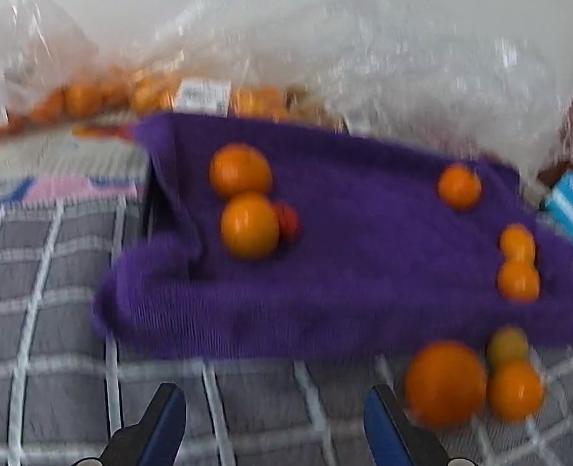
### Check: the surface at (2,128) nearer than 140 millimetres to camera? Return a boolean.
false

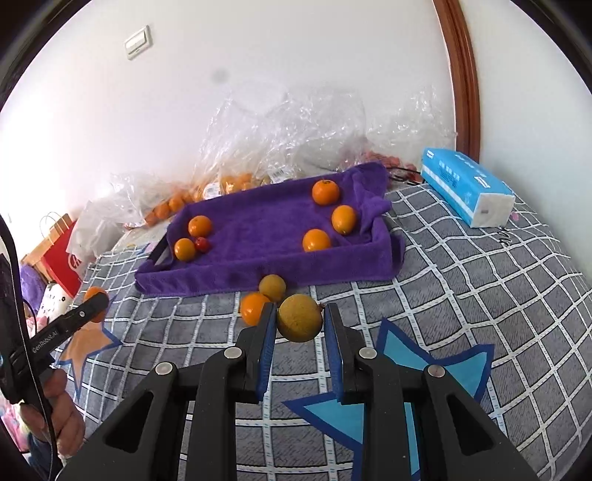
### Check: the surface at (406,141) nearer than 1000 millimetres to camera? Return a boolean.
true

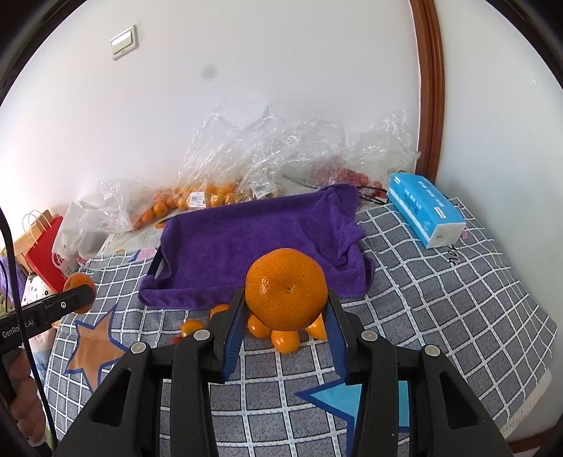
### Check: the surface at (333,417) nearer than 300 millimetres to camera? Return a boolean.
true

